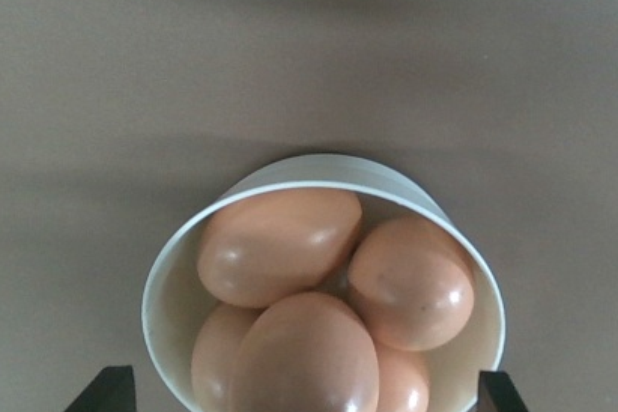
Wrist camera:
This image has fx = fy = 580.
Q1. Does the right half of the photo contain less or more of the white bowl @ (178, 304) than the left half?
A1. less

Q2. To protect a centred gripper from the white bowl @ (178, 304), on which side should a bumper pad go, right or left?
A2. left

